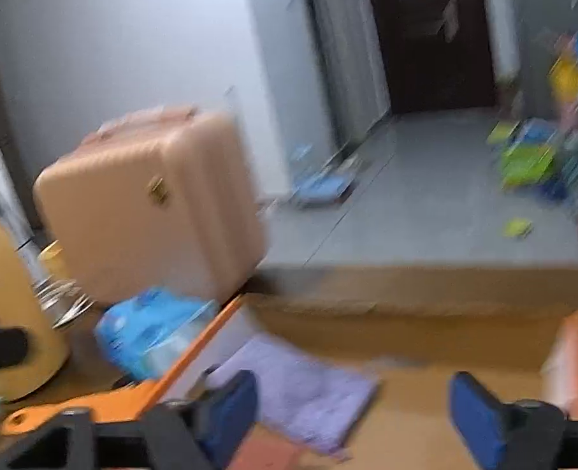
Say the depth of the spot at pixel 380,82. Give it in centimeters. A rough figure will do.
Its depth is about 454 centimeters.
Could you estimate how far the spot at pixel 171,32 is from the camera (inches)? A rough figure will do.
That's 109 inches.
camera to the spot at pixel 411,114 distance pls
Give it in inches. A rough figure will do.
It's roughly 179 inches from the lens.
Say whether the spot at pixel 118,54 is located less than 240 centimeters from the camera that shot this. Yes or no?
No.
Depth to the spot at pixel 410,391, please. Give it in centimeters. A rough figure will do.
It's roughly 39 centimeters from the lens.
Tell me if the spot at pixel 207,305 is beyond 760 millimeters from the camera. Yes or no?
No.
